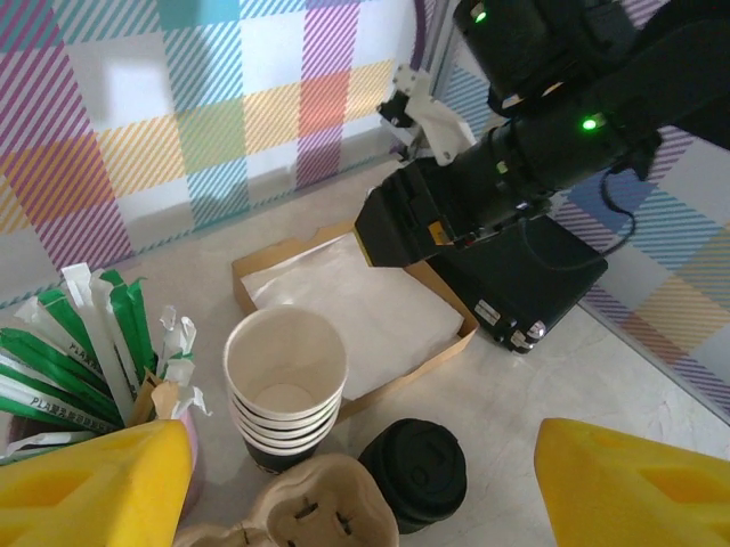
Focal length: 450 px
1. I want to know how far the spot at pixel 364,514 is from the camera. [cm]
Approx. 36.4 centimeters
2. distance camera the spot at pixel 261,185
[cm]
Approx. 66.7 centimeters
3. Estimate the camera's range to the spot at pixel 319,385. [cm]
Approx. 38.3 centimeters
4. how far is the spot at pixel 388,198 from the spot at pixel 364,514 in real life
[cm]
Approx. 25.5 centimeters
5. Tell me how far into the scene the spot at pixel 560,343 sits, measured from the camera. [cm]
Approx. 58.8 centimeters
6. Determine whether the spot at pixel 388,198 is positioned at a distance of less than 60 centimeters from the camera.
Yep
